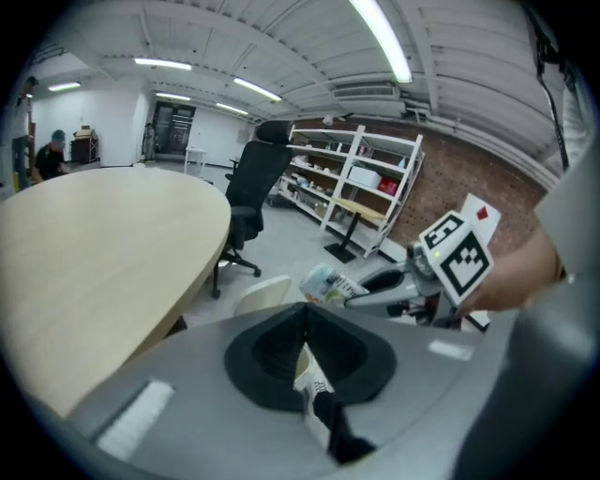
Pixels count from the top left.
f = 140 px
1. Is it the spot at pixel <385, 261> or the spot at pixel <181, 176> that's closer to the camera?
the spot at pixel <181, 176>
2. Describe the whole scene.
A wide fisheye view shows a large room with a pale wooden table on the left, a black office chair and white shelves against a brick wall. A gripper's dark jaws are in the foreground, and on the right an arm is next to a device with black-and-white square markers. A person in dark clothing is in the background on the far left.
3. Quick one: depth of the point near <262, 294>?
about 32 cm
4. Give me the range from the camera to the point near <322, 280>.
about 20 cm
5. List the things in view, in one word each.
Table, chair, shelves, person, lights, gripper, markers, arm
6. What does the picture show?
It shows a fisheye view from a gripper in a workspace with a light wooden table, an office chair, shelves and a brick wall.
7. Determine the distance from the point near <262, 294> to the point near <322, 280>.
about 19 cm
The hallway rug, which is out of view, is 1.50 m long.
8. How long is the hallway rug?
1.50 m
